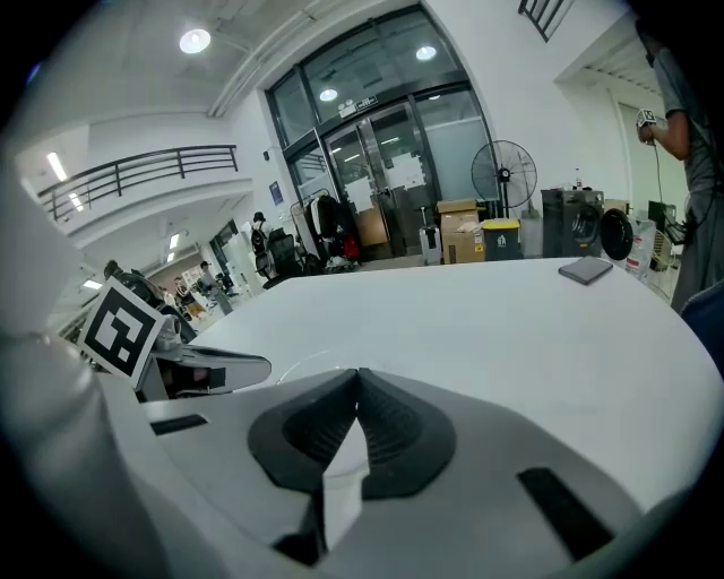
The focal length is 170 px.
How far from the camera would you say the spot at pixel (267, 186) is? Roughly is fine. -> The spot at pixel (267, 186) appears at a camera distance of 313 cm.
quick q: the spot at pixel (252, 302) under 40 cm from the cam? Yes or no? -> no
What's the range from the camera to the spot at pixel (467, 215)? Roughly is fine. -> From the look of it, the spot at pixel (467, 215) is 186 cm from the camera.
